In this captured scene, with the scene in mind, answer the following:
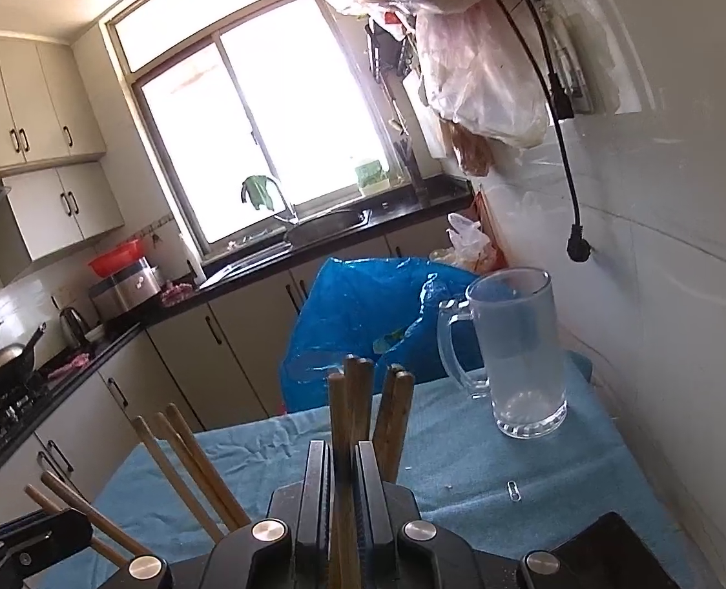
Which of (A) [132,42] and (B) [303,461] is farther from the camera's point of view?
(A) [132,42]

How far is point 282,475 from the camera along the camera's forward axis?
411 millimetres

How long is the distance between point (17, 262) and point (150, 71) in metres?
1.265

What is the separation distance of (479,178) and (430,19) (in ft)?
2.242

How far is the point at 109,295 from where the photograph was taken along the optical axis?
57.12 inches

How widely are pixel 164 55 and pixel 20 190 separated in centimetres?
107.2

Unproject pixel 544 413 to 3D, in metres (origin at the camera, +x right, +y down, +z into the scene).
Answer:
(0.177, 0.109, 0.342)

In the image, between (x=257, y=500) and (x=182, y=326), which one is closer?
(x=257, y=500)

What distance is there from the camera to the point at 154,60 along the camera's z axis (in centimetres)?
172.2

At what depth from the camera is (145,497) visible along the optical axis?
1.432 feet

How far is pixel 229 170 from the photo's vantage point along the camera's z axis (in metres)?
1.952

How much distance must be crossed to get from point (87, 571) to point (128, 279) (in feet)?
4.551

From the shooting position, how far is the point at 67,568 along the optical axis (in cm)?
31.6

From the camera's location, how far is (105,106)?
5.600 feet

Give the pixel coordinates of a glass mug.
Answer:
(520,352)

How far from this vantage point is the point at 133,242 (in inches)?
70.89

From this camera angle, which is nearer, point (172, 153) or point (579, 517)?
point (579, 517)

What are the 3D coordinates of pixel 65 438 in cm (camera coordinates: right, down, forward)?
(-95.0, 42.9, 94.2)
